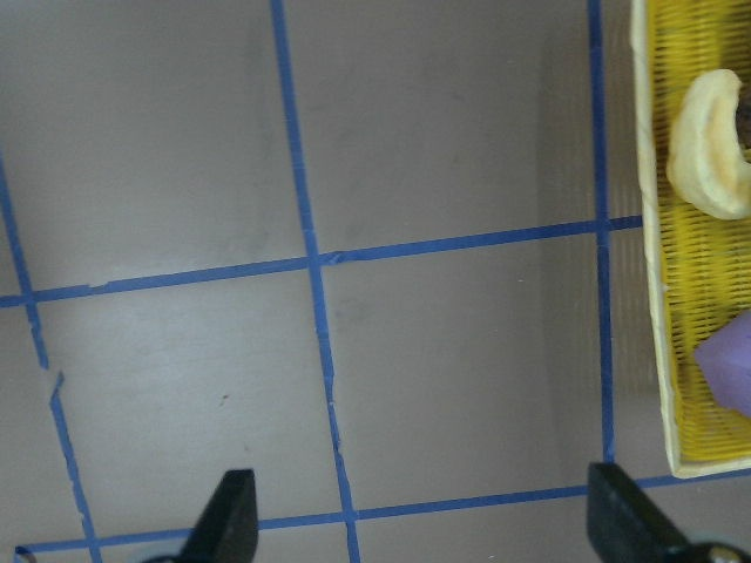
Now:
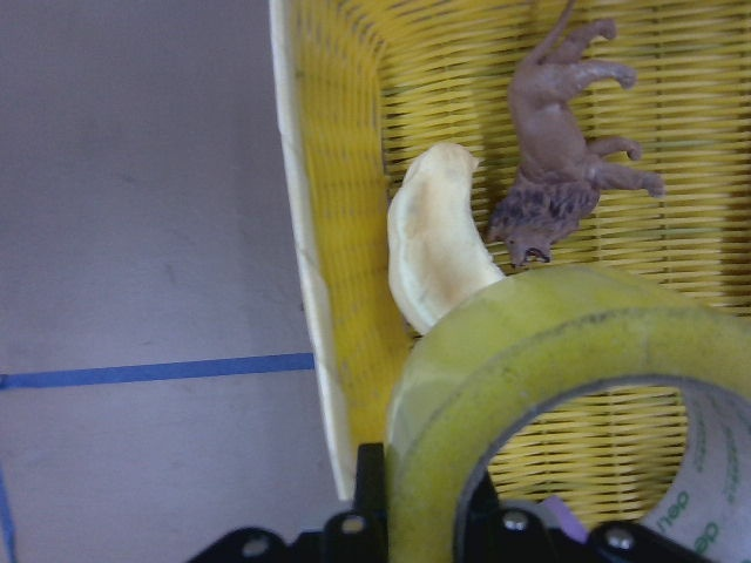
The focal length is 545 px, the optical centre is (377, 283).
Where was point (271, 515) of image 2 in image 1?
[543, 344]
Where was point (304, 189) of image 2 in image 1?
[646, 91]
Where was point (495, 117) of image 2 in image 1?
[727, 49]
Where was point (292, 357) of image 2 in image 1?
[569, 225]
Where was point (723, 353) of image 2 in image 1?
out of view
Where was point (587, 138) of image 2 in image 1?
out of view
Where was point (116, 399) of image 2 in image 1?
[432, 264]
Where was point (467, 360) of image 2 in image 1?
out of view
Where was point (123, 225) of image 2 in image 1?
[450, 131]
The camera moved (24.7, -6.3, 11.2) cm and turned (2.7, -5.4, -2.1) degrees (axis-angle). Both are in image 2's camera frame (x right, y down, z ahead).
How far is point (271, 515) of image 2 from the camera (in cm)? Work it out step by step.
In image 1: (543, 344)
Lens distortion: small
Corrected for the turn = (543, 344) rotated by (-2.7, 5.4, 2.1) degrees = (599, 380)
Parallax in x = 599 - 271 = 328 px
Pixels from centre = 599 - 377 = 222 px
Depth = (focal length * move right - pixels from centre * move ahead) / parallax = (545 * 24.7 - 222 * 11.2) / 328 = (13461.5 - 2486.4) / 328 = 10975.1 / 328 = 33.5 cm
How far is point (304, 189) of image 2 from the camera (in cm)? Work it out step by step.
In image 1: (646, 91)
Lens distortion: small
Corrected for the turn = (646, 91) rotated by (-2.7, 5.4, 2.1) degrees = (715, 121)
Parallax in x = 715 - 304 = 411 px
Pixels from centre = 715 - 377 = 338 px
Depth = (focal length * move right - pixels from centre * move ahead) / parallax = (545 * 24.7 - 338 * 11.2) / 411 = (13461.5 - 3785.6) / 411 = 9675.9 / 411 = 23.5 cm
